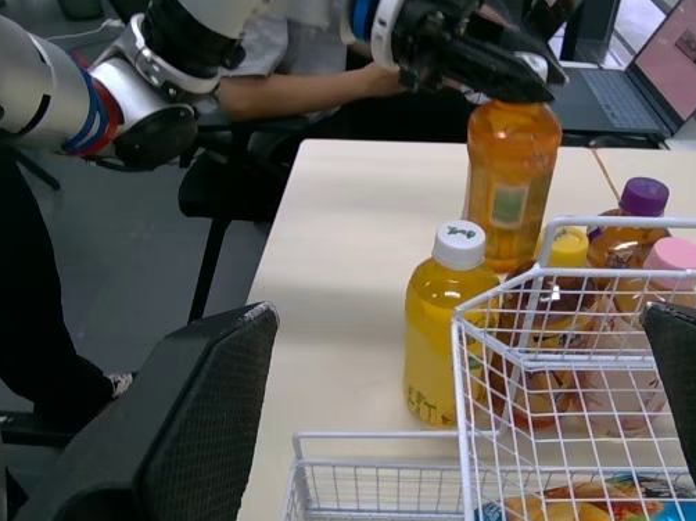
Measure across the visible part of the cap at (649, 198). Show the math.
True size ≈ 2.9 cm
Endpoints: (623, 190), (666, 204)
Size in the image = √((666 − 623)² + (204 − 190)²) = 45 px
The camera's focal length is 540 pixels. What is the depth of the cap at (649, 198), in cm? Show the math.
Distance = focal length × true size ÷ size in the image = 540 × 2.9 ÷ 45 = 34.8 cm
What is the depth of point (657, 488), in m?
0.266
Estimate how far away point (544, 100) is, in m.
0.314
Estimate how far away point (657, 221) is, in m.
0.202
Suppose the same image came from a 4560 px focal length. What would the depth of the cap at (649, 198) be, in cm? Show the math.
Distance = focal length × true size ÷ size in the image = 4560 × 2.9 ÷ 45 = 293.9 cm
